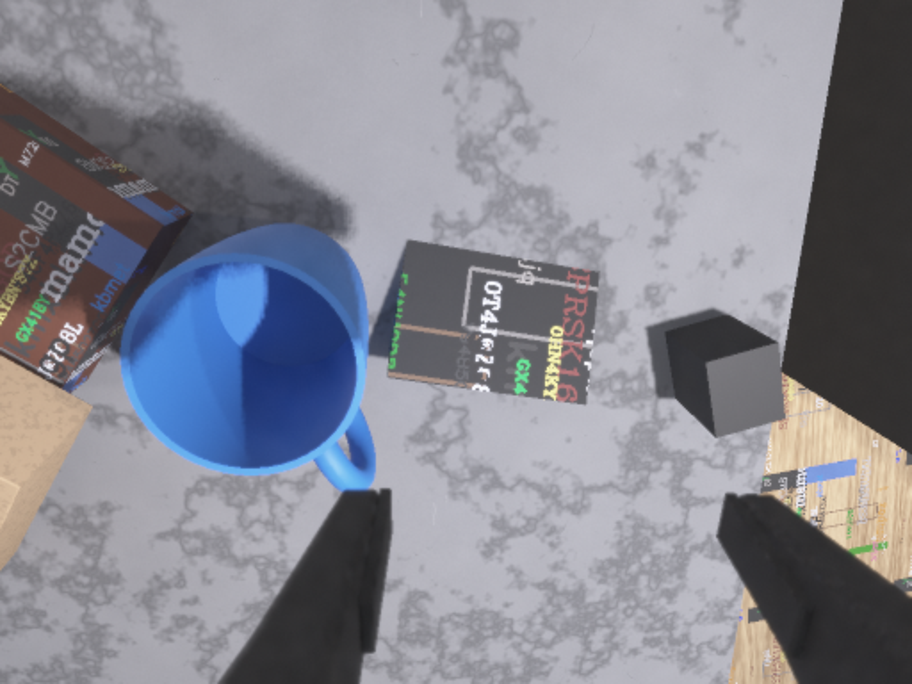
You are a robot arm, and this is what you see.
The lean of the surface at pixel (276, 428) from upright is 1°.
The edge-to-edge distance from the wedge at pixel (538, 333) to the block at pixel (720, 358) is 3.7 cm.
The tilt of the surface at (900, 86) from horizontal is 90°.
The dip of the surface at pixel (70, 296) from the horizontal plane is 0°.
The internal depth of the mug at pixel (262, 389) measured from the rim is 8.0 cm.
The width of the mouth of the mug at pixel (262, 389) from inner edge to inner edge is 6.5 cm.
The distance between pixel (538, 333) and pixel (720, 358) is 7.2 cm.
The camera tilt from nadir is 20°.
